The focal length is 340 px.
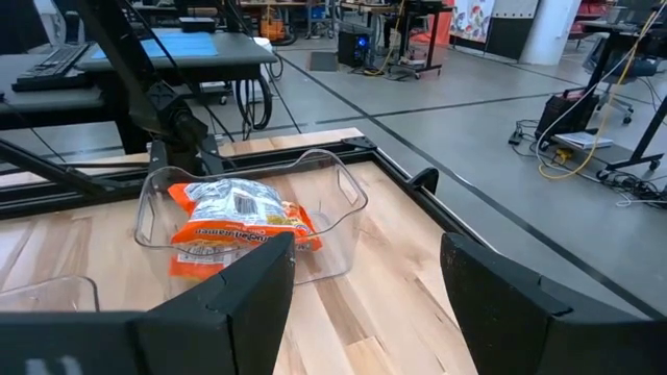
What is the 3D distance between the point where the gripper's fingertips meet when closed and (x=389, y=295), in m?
0.340

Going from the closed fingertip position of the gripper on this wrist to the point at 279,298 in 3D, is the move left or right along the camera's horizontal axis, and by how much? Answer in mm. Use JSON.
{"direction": "left", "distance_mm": 26}

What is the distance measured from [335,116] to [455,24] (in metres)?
4.743

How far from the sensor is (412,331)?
38.2 cm

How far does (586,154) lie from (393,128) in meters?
1.753

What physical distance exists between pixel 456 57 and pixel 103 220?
23.141 ft

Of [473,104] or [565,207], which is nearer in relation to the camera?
[565,207]

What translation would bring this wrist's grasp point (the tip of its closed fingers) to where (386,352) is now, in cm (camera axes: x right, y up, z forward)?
(3.9, -15.4, 25.0)

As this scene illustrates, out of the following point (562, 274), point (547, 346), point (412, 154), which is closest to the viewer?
point (547, 346)

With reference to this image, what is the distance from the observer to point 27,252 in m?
0.463

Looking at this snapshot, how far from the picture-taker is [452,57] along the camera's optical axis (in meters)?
6.511

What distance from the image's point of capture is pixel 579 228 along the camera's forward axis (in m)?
2.196

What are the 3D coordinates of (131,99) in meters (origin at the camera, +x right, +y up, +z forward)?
(-0.306, 0.134, 0.498)

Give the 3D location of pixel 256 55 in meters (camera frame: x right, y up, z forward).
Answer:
(-0.243, 0.398, 1.002)

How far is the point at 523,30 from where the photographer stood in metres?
6.035

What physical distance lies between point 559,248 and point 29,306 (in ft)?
7.696

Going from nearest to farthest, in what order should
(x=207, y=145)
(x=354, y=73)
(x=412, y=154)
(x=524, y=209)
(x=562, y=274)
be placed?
(x=207, y=145)
(x=562, y=274)
(x=524, y=209)
(x=412, y=154)
(x=354, y=73)

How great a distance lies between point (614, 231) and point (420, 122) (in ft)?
6.534

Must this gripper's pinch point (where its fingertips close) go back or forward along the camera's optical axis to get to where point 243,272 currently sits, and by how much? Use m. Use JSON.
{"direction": "back", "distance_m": 0.034}

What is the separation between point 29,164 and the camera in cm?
49.5

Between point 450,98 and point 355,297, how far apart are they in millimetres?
4470

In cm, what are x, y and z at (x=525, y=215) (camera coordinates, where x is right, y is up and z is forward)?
(126.5, -16.9, 229.5)

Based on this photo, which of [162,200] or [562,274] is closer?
[162,200]

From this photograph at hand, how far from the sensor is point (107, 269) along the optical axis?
44.4 cm

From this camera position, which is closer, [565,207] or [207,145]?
[207,145]

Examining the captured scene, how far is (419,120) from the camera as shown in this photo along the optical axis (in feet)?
12.071

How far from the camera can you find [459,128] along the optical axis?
11.593 ft
